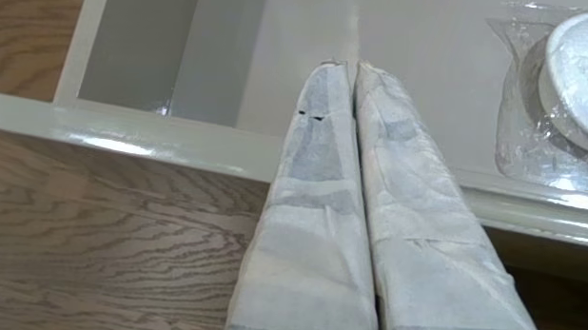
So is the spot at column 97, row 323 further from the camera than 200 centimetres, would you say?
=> No.
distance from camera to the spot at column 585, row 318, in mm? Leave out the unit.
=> 822
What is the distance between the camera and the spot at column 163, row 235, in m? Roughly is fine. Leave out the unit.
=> 0.92
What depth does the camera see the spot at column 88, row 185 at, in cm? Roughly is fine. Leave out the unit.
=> 94
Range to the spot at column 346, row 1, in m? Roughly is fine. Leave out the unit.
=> 0.54
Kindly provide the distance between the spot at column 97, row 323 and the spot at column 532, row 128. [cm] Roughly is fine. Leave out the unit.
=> 67
